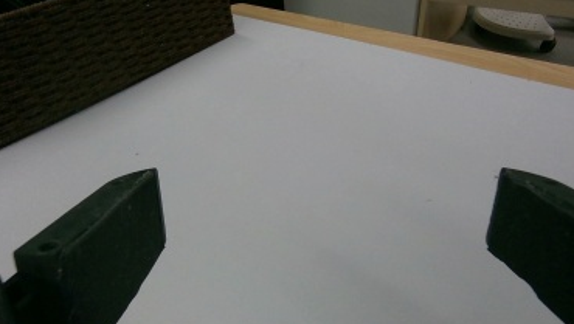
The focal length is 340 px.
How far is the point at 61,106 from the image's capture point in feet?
1.336

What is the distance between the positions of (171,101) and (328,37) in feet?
0.816

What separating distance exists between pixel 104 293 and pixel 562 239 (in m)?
0.097

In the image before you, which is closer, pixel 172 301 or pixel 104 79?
pixel 172 301

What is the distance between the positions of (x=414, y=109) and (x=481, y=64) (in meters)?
0.164

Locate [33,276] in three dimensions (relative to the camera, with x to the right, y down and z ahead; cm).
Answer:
(-4.3, 2.0, 5.8)

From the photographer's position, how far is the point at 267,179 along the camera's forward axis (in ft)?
0.983

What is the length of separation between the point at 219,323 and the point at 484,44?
190.6 cm

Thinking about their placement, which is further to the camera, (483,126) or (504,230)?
(483,126)

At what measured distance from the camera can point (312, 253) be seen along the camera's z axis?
23.9cm

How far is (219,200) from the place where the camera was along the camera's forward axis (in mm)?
288

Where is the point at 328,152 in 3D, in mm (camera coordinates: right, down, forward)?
(39, -9, 317)

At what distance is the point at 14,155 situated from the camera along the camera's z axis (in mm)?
373

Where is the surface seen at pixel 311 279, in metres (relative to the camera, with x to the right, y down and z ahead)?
(0.016, 0.078, 0.225)

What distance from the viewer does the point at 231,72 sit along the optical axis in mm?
460

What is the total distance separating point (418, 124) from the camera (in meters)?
0.330

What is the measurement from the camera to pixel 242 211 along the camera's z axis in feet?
0.905

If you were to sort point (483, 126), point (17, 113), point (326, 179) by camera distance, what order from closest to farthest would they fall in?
point (326, 179) < point (483, 126) < point (17, 113)

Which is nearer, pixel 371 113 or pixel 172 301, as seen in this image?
pixel 172 301

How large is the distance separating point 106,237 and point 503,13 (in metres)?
2.062

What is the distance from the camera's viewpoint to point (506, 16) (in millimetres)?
1602

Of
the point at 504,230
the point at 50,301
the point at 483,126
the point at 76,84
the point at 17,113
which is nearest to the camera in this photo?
the point at 50,301

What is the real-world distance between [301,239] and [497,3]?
1.407 meters
